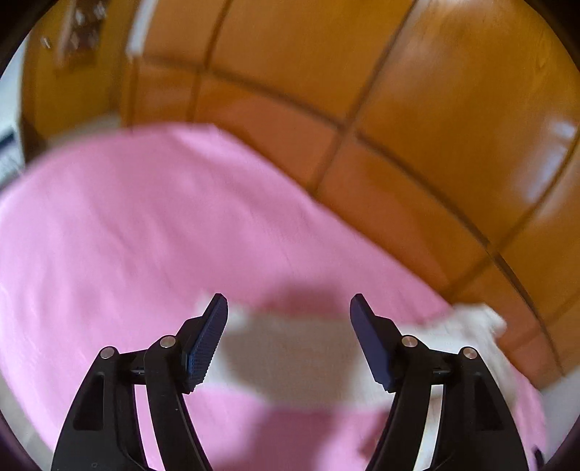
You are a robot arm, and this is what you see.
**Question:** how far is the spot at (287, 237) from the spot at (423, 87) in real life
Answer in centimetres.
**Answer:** about 33.5 centimetres

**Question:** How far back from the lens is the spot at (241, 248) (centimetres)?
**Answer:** about 28.4 centimetres

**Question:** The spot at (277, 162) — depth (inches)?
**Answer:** about 17.4 inches

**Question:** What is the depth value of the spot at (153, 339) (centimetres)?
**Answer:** about 16.4 centimetres

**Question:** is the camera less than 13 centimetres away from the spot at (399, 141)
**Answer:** no

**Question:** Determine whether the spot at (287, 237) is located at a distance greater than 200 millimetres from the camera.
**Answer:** yes

